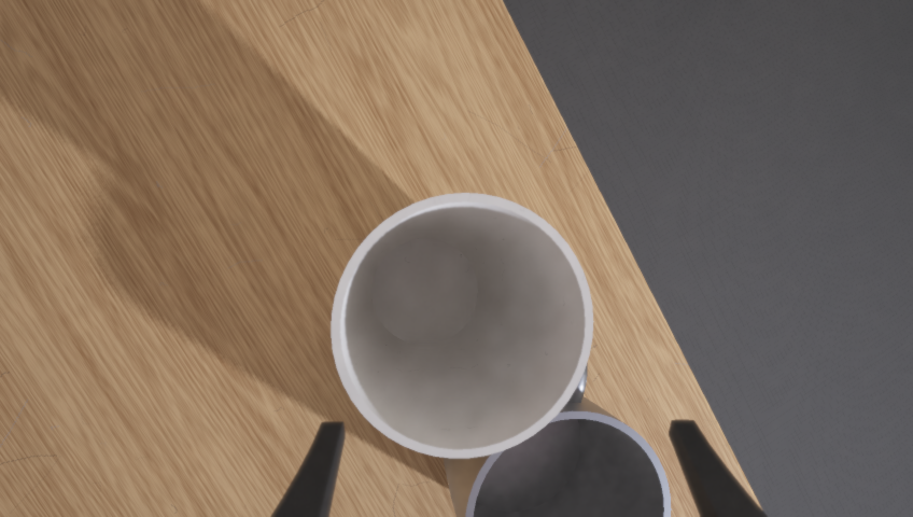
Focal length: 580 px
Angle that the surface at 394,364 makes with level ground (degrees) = 82 deg
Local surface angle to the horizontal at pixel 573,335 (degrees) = 89 deg
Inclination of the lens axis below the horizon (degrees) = 80 deg
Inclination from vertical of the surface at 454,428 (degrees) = 3 deg
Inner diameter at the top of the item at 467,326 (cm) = 8.3cm
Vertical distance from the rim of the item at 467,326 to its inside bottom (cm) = 12.0cm
